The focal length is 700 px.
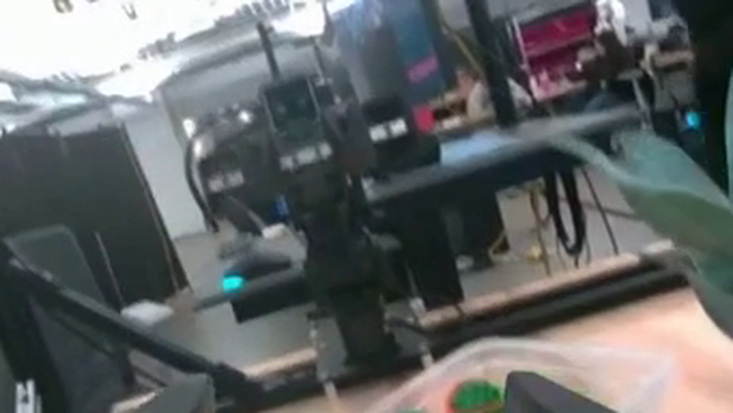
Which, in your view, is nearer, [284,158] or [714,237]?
[714,237]

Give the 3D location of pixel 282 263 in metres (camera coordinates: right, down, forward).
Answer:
(-0.142, 0.096, 1.159)

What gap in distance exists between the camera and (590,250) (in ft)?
5.166

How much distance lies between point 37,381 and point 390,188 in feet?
2.050

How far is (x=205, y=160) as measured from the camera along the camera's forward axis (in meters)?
0.590

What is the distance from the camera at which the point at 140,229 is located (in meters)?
4.499

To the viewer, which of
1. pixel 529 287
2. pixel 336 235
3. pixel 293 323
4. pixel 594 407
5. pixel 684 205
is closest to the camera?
pixel 594 407

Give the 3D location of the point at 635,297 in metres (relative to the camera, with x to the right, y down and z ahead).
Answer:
(0.282, 0.098, 0.763)

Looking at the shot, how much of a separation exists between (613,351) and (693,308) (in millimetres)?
260

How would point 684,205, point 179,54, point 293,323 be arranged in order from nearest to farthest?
point 684,205
point 293,323
point 179,54

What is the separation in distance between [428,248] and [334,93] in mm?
582

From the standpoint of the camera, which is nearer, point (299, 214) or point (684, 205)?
point (684, 205)

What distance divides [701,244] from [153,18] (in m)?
4.430

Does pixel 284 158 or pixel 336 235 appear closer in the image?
pixel 284 158

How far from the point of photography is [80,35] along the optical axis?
4231 mm

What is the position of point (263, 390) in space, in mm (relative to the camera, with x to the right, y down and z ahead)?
(-113, 199, 735)

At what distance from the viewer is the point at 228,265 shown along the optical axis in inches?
47.09

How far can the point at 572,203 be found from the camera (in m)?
1.559

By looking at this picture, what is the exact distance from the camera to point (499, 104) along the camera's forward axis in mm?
1704

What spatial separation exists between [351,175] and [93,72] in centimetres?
420.3

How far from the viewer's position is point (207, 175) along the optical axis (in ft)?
1.924

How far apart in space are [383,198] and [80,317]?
553 mm

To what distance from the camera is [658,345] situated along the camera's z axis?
0.637 meters
